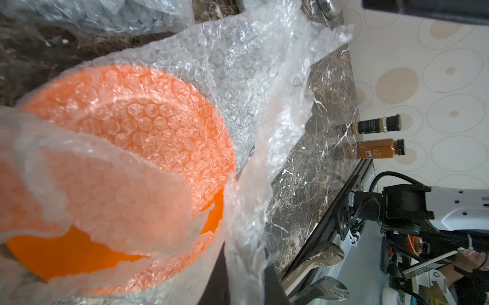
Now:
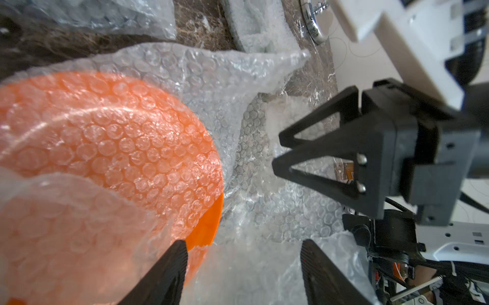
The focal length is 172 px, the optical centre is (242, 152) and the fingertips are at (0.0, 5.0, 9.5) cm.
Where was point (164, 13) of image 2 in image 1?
[184, 10]
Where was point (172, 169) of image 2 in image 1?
[195, 148]
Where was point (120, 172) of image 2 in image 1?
[154, 146]
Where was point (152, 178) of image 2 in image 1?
[179, 154]
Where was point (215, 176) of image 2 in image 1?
[231, 159]
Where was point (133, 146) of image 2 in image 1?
[165, 125]
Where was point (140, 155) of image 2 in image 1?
[170, 133]
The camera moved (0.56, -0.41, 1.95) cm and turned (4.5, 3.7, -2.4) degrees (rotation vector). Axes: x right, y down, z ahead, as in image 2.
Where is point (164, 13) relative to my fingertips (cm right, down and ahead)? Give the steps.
Same point in image 1: (184, 10)
Lens distortion: small
Without the rotation = (184, 10) rotated by (-4.5, -3.7, 2.4) degrees = (181, 26)
Parallax in x = 181 - 164 = 17 px
Pixels from centre = 181 - 242 = -61 px
Depth = (focal length * move right - pixels from centre * move ahead) / parallax = (172 * 0.56 - (-61) * 1.95) / 17 = (96.32 - (-118.95)) / 17 = 215.27 / 17 = 12.7 cm
Right of the camera ≈ -5.7 cm
Down from the camera ≈ -9.7 cm
Offset = (right, down, depth) - fingertips = (-5.7, -9.7, 12.7) - (0.0, 5.0, 9.5) = (-5.7, -14.7, 3.2) cm
Between the fingers? no
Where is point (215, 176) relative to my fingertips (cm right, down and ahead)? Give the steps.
Same point in image 1: (231, 159)
Lens distortion: small
Without the rotation = (231, 159) rotated by (-4.5, -3.7, 2.4) degrees = (219, 172)
Parallax in x = 219 - 215 = 4 px, too small to triangulate
Estimated depth ≈ 16.1 cm
Right of the camera = (x - centre x) * depth / focal length = (215 - 242) * 16.1 / 172 = -2.5 cm
Down from the camera = (y - centre y) * depth / focal length = (176 - 152) * 16.1 / 172 = 2.2 cm
Offset = (right, down, depth) - fingertips = (-2.5, 2.2, 16.1) - (0.0, 5.0, 9.5) = (-2.5, -2.8, 6.6) cm
Between the fingers? no
